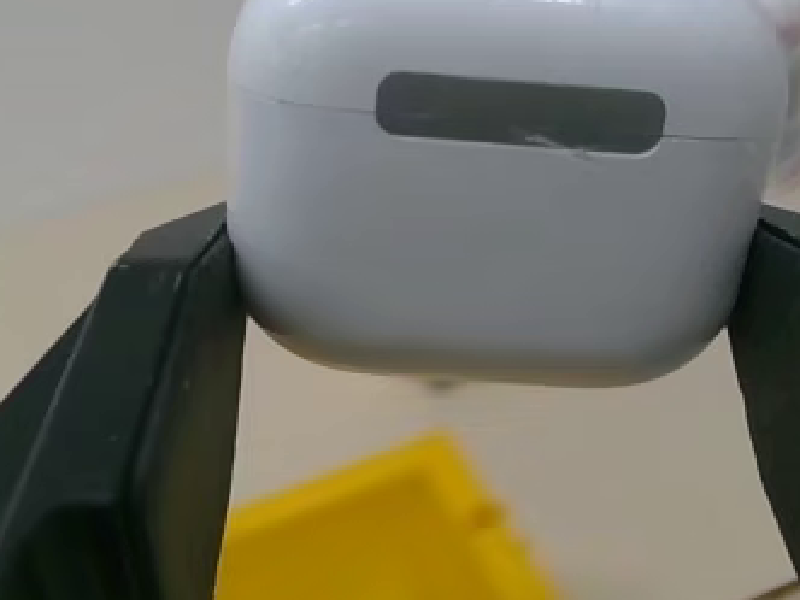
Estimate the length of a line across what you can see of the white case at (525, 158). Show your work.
Actual size ≈ 4.7 cm
Endpoints: (231, 135), (761, 178)
Size in pixels = √((761 − 231)² + (178 − 135)²) = 532 px
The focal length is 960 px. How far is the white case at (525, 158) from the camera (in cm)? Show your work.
Depth = focal length × actual size ÷ size in pixels = 960 × 4.7 ÷ 532 = 8.5 cm
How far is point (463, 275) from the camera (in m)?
0.09
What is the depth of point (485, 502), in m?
0.22
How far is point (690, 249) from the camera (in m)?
0.08
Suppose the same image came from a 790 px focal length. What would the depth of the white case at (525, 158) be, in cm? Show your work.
Depth = focal length × actual size ÷ size in pixels = 790 × 4.7 ÷ 532 = 7.0 cm
